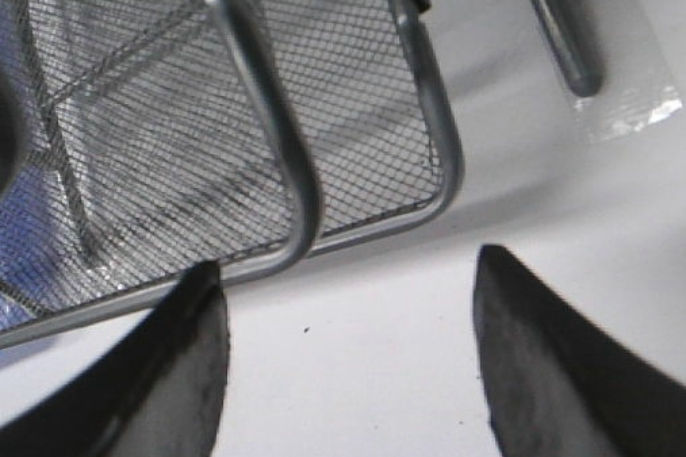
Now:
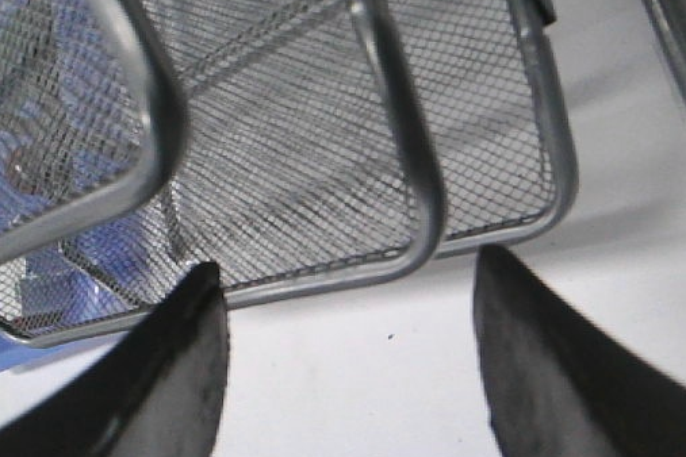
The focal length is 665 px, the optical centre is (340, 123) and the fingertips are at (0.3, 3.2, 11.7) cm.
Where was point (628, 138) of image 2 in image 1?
[517, 121]
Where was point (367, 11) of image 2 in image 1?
[222, 0]
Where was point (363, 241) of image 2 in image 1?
[250, 237]
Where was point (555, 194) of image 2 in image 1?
[443, 178]
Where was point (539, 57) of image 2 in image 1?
[416, 43]
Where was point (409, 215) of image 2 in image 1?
[289, 207]
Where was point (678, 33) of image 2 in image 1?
[558, 16]
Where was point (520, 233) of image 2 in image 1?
[412, 218]
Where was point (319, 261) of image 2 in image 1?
[209, 258]
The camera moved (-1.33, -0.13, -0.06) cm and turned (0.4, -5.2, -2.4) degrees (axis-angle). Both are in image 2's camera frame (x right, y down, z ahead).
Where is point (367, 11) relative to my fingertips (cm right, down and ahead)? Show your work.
Match in image 1: (222, 0)
Lens distortion: small
With the camera's turn undone = (222, 0) rotated by (-0.4, 5.2, 2.4) degrees = (289, 3)
Shift in x = 289 - 367 = -78 px
Pixels from centre = 289 - 340 = -51 px
Depth = (focal length * move right - pixels from centre * move ahead) / shift = (665 * (-1.33) - (-51) * (-0.06)) / (-78) = (-884.45 - 3.06) / (-78) = -887.51 / (-78) = 11.4 cm
Right of the camera = (x - centre x) * depth / focal length = (367 - 340) * 11.4 / 665 = 0.5 cm
Down from the camera = (y - centre y) * depth / focal length = (11 - 123) * 11.4 / 665 = -1.9 cm
Offset = (right, down, depth) - fingertips = (0.5, -1.9, 11.4) - (0.3, 3.2, 11.7) = (0.2, -5.1, -0.3) cm
Would the fingertips close on that exact spot? no
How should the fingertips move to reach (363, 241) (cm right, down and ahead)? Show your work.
Match in image 1: (250, 237)
Lens distortion: small
With the camera's turn undone = (250, 237) rotated by (-0.4, 5.2, 2.4) degrees = (306, 238)
Shift in x = 306 - 363 = -57 px
Pixels from centre = 306 - 340 = -34 px
Depth = (focal length * move right - pixels from centre * move ahead) / shift = (665 * (-1.33) - (-34) * (-0.06)) / (-57) = (-884.45 - 2.04) / (-57) = -886.49 / (-57) = 15.6 cm
Right of the camera = (x - centre x) * depth / focal length = (363 - 340) * 15.6 / 665 = 0.5 cm
Down from the camera = (y - centre y) * depth / focal length = (241 - 123) * 15.6 / 665 = 2.8 cm
Offset = (right, down, depth) - fingertips = (0.5, 2.8, 15.6) - (0.3, 3.2, 11.7) = (0.2, -0.4, 3.9) cm
Would the fingertips close on that exact spot? no
